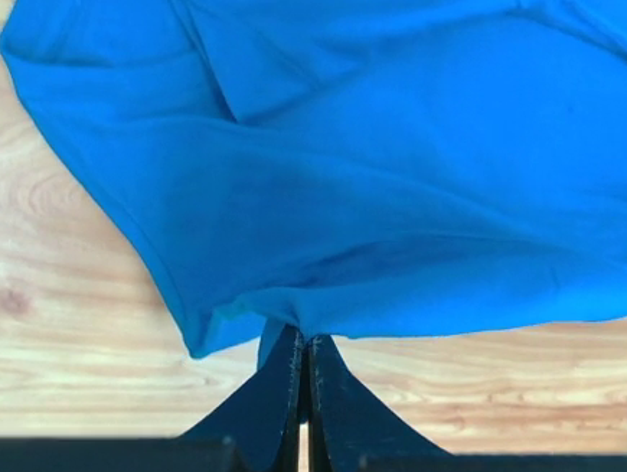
farthest of the point at (421,248) and the point at (512,348)	the point at (512,348)
the point at (505,367)/the point at (361,289) farther from lens	the point at (505,367)
the point at (512,348) to the point at (505,367) dist	13 millimeters
the point at (208,13) depth value	253 millimeters
distance between the point at (214,386) and the point at (361,289)	96 millimeters
the point at (214,386) depth value	286 millimeters
lens-to-point at (118,220) distance	254 millimeters
